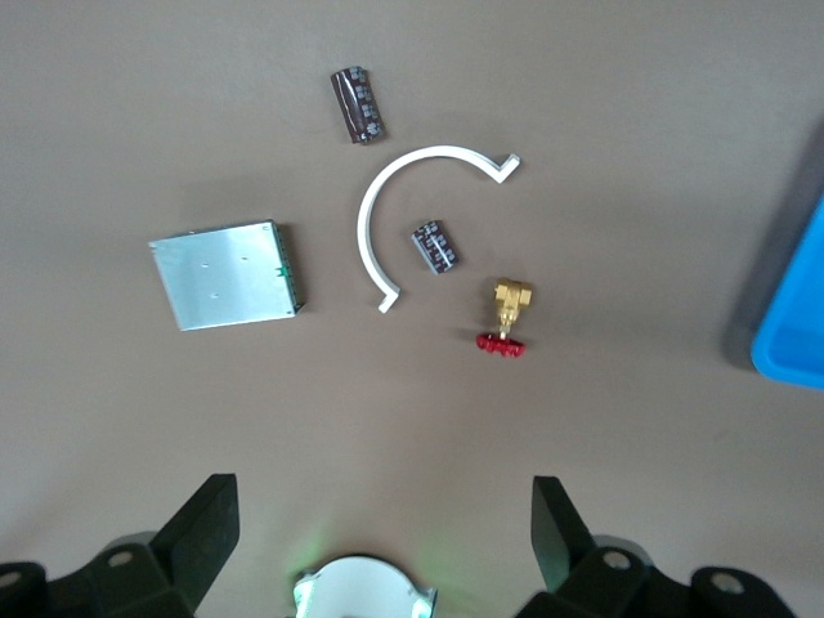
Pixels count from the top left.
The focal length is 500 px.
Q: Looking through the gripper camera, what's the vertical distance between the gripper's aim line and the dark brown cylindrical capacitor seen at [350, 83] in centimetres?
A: up 24.0 centimetres
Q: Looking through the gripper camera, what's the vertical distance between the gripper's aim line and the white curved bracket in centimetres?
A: up 16.5 centimetres
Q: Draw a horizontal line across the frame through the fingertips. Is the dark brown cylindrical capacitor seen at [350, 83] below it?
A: no
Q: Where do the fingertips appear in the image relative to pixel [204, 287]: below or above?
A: below
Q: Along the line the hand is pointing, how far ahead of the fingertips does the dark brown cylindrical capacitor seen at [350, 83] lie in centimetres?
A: 29.3 centimetres
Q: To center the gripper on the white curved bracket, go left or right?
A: right
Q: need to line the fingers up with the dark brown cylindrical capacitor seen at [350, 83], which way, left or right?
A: left
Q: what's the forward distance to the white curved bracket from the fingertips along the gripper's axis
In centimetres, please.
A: 30.6 centimetres
